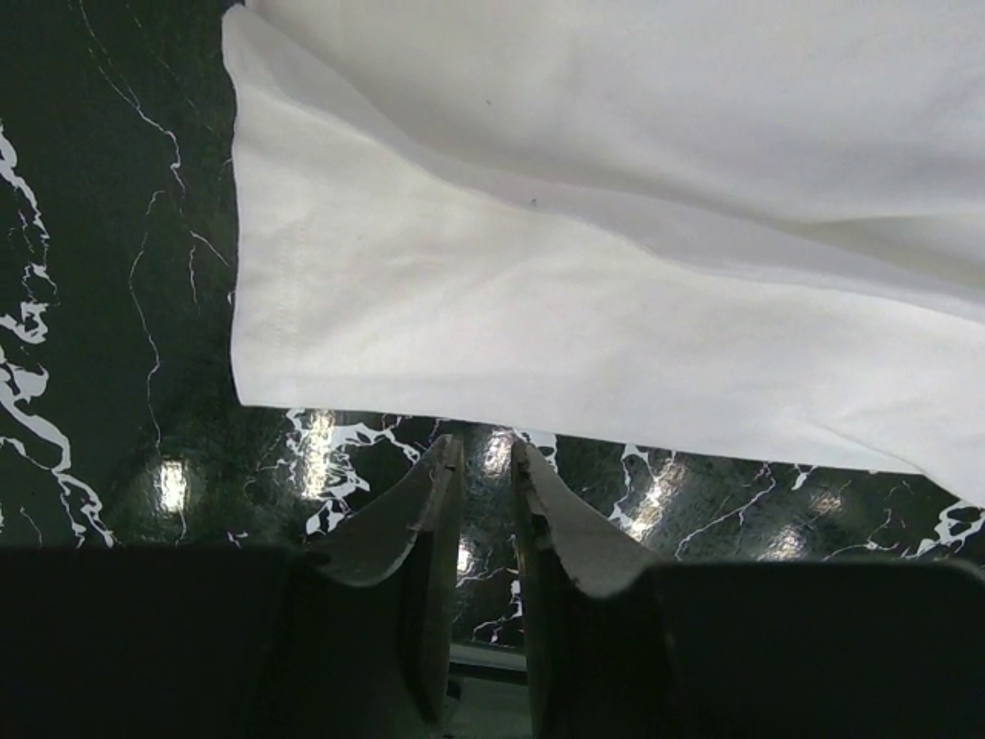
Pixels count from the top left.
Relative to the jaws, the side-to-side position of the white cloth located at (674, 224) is 5.9 cm right.
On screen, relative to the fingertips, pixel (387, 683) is lower.
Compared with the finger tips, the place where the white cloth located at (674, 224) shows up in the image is higher.
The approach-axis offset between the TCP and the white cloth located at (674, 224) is 8.1 cm.
